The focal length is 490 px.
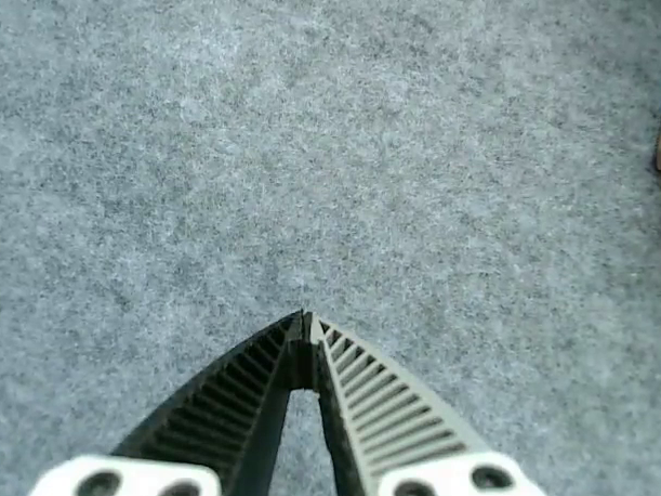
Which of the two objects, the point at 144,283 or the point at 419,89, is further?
the point at 419,89

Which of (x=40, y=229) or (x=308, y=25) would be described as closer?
(x=40, y=229)

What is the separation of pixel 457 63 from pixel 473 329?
0.092 meters

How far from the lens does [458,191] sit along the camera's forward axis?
161 millimetres

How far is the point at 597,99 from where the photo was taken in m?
0.172

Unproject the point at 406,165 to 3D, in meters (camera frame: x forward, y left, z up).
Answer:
(0.162, -0.025, 0.027)

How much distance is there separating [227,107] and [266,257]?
53 mm

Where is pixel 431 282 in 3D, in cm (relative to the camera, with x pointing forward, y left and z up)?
(15.3, -3.2, -1.1)

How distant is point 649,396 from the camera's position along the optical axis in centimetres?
14.9

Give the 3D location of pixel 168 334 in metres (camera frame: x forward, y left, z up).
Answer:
(0.145, 0.048, -0.026)

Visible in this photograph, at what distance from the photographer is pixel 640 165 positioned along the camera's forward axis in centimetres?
16.7

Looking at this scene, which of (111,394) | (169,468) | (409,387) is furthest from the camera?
(111,394)

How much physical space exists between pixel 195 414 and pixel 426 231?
9.5 centimetres

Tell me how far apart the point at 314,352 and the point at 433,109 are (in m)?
0.097

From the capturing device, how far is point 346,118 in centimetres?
16.5

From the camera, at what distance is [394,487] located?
71 millimetres

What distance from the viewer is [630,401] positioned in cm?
14.8

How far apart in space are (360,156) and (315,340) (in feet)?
0.235

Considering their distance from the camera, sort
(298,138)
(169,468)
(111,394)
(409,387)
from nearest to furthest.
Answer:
(169,468) < (409,387) < (111,394) < (298,138)

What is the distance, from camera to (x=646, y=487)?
0.142m

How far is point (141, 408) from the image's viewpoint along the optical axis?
14.0 cm

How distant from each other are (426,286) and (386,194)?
1.28 inches

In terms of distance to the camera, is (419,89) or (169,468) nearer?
(169,468)
